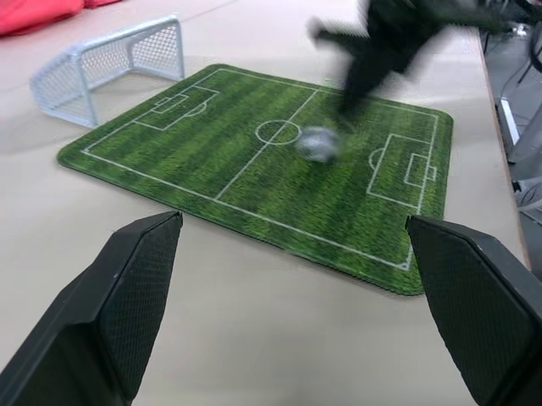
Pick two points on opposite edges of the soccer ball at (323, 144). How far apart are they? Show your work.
Actual size ≈ 3.0 cm
Edges: (297, 140), (340, 147)
Apparent size = √((340 − 297)² + (147 − 140)²) = 44 px
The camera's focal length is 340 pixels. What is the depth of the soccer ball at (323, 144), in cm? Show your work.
Depth = focal length × actual size / apparent size = 340 × 3.0 / 44 = 23.2 cm
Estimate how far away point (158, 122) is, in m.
0.249
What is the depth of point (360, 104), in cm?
19.5
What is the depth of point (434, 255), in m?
0.088
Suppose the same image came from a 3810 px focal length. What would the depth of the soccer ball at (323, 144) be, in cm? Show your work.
Depth = focal length × actual size / apparent size = 3810 × 3.0 / 44 = 259.8 cm
